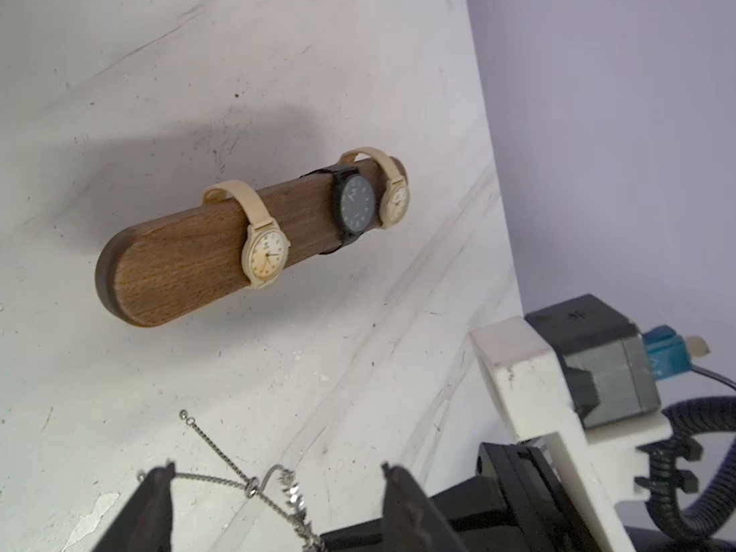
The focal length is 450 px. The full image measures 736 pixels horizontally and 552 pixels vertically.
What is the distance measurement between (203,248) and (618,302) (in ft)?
2.088

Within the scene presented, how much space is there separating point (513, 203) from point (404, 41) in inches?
12.79

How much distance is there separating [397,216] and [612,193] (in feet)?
1.446

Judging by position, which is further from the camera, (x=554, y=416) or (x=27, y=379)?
(x=27, y=379)

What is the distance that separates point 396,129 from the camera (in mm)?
520

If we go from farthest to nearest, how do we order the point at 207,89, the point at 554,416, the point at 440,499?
the point at 207,89, the point at 440,499, the point at 554,416

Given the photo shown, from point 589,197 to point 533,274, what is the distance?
13.6 cm

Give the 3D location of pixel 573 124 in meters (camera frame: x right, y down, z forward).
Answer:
(0.283, -0.205, 0.692)

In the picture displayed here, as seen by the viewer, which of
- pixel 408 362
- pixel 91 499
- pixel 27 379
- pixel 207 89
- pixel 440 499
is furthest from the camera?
pixel 408 362

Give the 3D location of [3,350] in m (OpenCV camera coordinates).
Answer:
(-0.206, 0.040, 0.225)

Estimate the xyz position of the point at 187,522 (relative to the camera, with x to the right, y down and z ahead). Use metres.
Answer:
(-0.125, 0.157, 0.304)

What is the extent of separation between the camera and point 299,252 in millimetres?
294

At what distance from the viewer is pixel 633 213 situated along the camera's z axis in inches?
26.43

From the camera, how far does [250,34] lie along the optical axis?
37.1cm

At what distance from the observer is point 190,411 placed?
1.019 ft

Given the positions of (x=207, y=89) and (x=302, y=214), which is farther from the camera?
(x=207, y=89)

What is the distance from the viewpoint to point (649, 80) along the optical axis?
0.630 metres

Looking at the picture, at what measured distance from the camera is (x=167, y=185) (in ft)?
1.001

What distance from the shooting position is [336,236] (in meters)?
0.321

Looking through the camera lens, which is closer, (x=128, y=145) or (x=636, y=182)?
(x=128, y=145)

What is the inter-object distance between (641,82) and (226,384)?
0.625m

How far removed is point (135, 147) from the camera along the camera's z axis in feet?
0.945

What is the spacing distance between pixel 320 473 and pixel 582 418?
0.928ft
